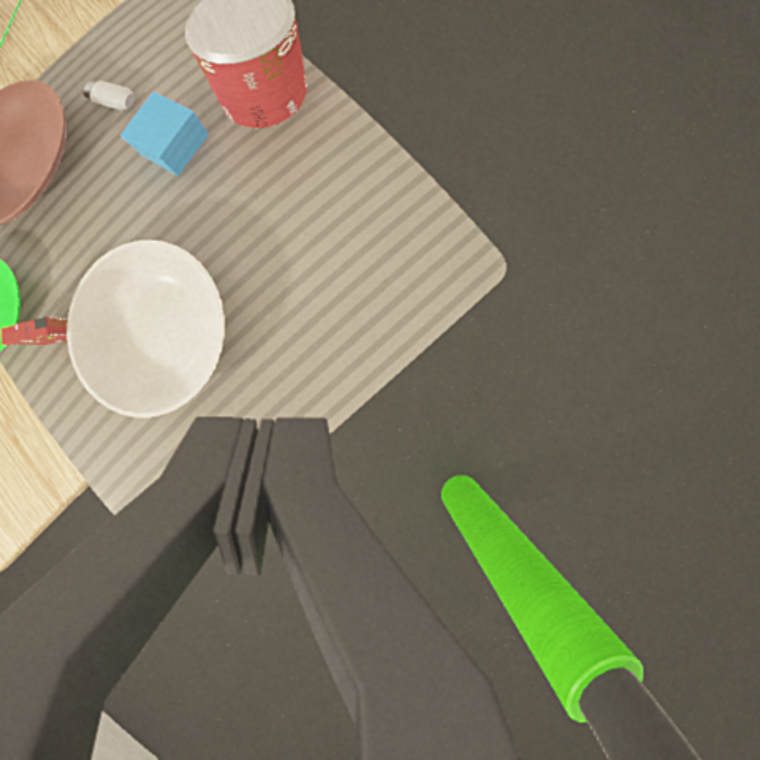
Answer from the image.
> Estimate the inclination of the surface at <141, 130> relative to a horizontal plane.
approximately 0 degrees
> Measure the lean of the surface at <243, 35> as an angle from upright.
approximately 90 degrees
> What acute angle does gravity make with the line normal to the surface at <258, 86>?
approximately 90 degrees
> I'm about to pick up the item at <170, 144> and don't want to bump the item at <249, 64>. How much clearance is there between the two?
approximately 2.1 cm
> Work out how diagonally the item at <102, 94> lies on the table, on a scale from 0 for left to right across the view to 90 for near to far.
approximately 25 degrees
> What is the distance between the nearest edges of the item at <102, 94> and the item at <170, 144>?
approximately 4.0 cm
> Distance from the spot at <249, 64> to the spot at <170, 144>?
approximately 9.7 cm
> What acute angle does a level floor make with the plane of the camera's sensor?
approximately 5 degrees
